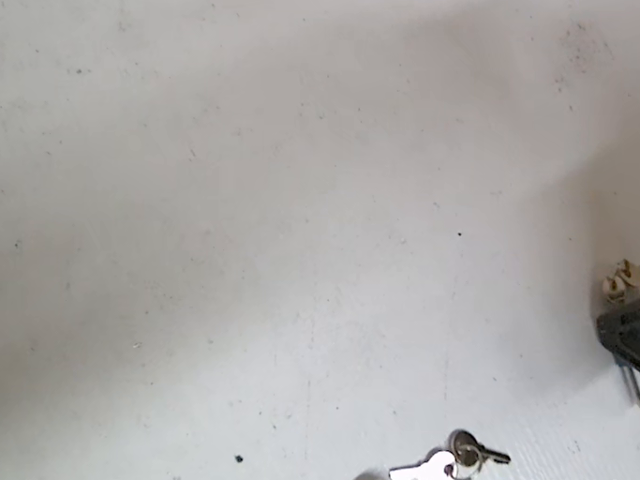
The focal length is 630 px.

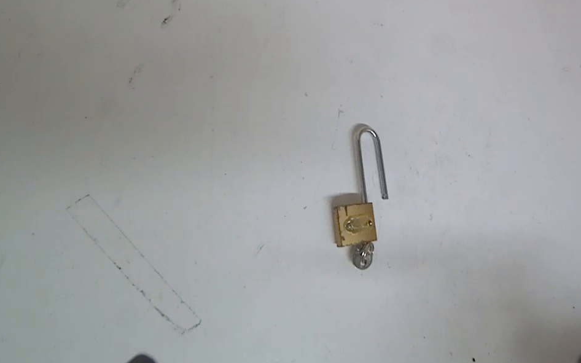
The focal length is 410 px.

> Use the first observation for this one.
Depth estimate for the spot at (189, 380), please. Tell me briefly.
Maybe 0.242 metres.
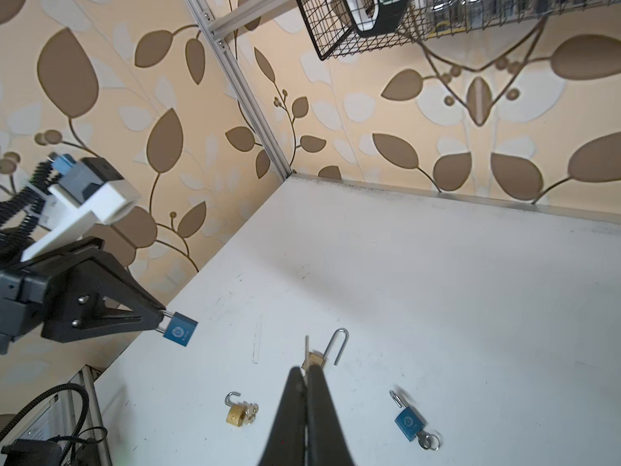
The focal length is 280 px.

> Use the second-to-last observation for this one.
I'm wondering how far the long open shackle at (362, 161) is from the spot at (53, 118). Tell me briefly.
roughly 0.187 metres
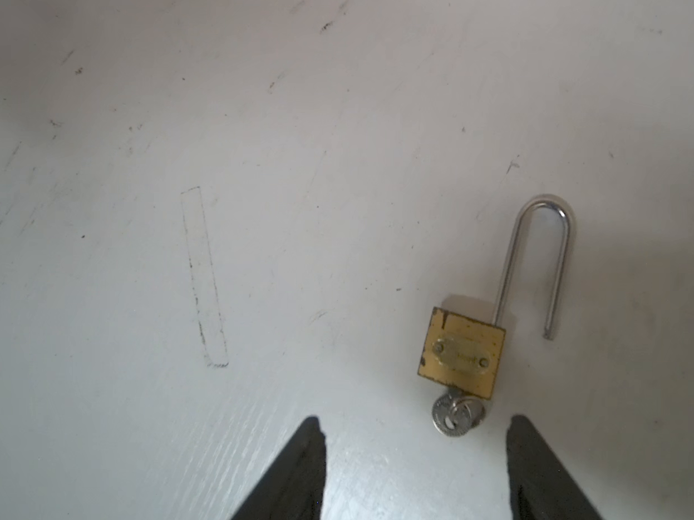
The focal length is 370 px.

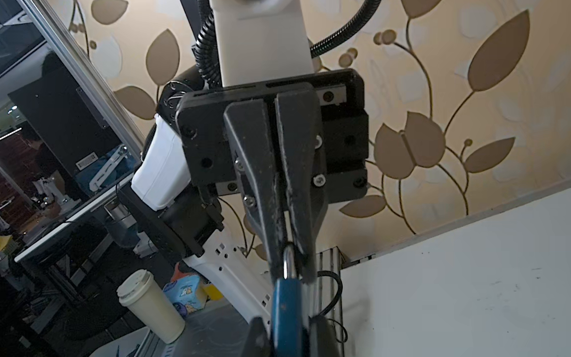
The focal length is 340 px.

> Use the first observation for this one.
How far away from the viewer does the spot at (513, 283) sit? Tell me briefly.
Close to 0.296 metres.
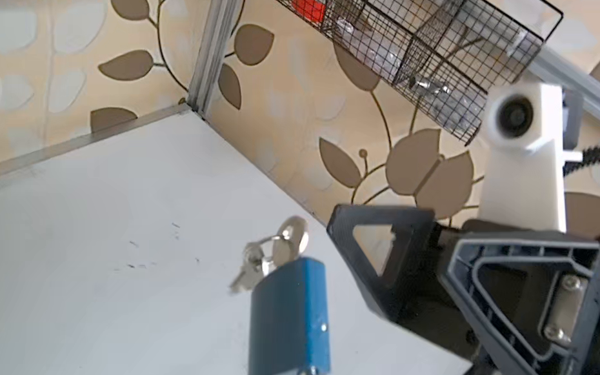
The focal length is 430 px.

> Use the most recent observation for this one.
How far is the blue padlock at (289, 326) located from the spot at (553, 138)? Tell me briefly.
0.187 metres or so.
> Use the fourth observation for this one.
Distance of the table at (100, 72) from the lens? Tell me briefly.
Looks like 0.260 metres.
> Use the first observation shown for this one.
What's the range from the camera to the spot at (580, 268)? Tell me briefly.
0.310 metres.
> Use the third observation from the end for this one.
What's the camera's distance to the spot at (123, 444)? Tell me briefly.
The camera is 0.208 metres from the spot at (123, 444).
